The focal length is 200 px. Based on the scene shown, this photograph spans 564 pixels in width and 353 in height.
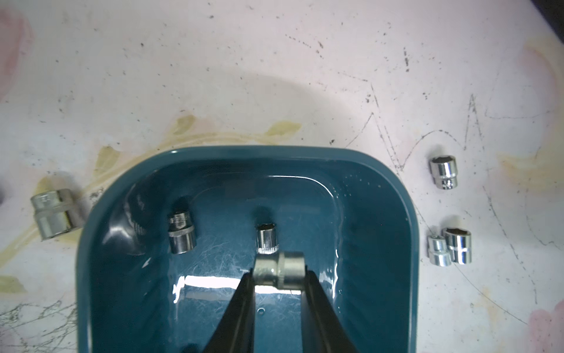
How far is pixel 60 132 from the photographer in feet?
0.439

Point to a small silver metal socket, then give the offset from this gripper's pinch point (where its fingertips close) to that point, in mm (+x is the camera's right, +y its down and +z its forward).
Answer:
[285,265], offset (3, -12, -9)

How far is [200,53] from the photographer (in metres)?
0.146

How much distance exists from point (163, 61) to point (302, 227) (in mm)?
158

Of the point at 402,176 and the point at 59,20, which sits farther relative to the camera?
the point at 402,176

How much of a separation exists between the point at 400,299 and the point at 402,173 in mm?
105

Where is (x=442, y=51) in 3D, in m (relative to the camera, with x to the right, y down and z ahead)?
(0.153, -0.104, 0.183)

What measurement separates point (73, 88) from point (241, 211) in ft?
0.455

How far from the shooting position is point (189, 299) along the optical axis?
152 mm

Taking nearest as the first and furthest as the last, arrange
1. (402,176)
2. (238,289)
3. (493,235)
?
(238,289) < (402,176) < (493,235)

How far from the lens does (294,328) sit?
16.9cm

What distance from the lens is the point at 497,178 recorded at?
8.01 inches

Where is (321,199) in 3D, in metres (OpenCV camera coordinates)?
(0.036, 0.022, 0.164)

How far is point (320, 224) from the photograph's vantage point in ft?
0.545

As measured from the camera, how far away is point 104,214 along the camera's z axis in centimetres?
8.2

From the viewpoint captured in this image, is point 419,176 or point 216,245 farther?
point 419,176

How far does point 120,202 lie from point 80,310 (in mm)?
44

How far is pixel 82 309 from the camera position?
8.3 cm
